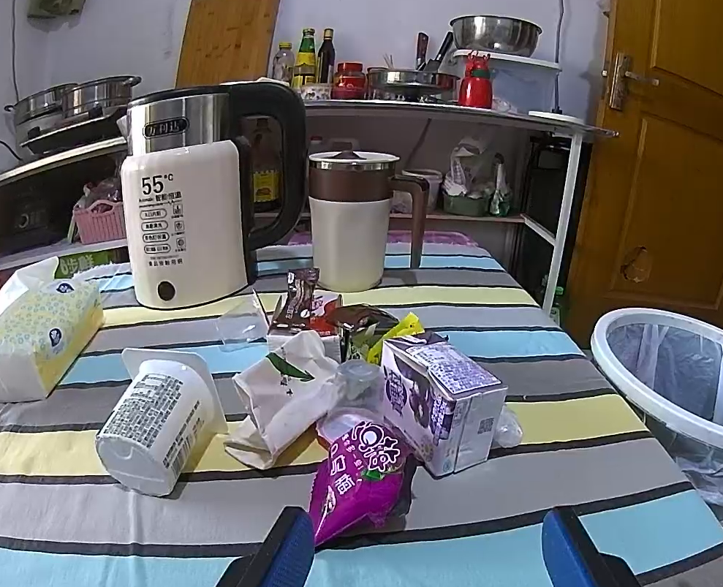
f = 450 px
closer to camera: the milk carton at pixel (x=444, y=403) or the purple wrapper at pixel (x=357, y=477)? Use a full sentence. Of the two, the milk carton at pixel (x=444, y=403) and the purple wrapper at pixel (x=357, y=477), the one nearest the camera is the purple wrapper.
From the camera, how far is the surface at (x=666, y=551)? Use a full sentence. The range from the camera to the surface at (x=666, y=551) is 6.4 inches.
Work out how far the surface at (x=394, y=306) is from the camera's viewpoint. Use a full sentence. In this image, the depth of the surface at (x=394, y=306) is roughly 17.0 inches.
Could you work out the distance between the purple wrapper at pixel (x=357, y=477) and the milk carton at pixel (x=444, y=403)? Use a full sentence. The distance of the purple wrapper at pixel (x=357, y=477) from the milk carton at pixel (x=444, y=403) is about 2.3 inches.
Looking at this photo, would you say the surface at (x=525, y=93) is nearer to the camera than the surface at (x=259, y=532)? No
What is the direct line distance between the surface at (x=412, y=47) and the surface at (x=525, y=93)? Use a full sentence. Between the surface at (x=412, y=47) and the surface at (x=525, y=93), the distance is 15.9 inches.
